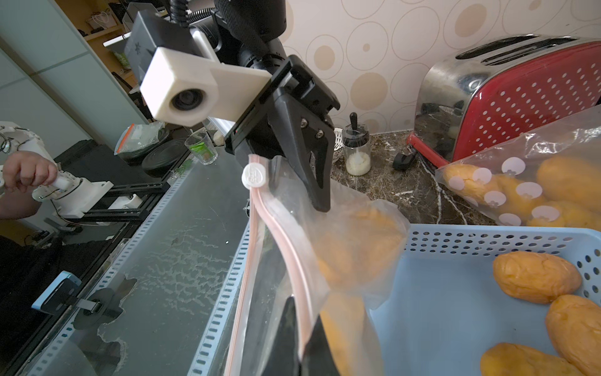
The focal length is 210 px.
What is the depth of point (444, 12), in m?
0.469
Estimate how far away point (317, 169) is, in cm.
17.5
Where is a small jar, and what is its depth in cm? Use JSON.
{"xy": [355, 135], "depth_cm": 47.3}
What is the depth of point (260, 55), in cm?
20.5
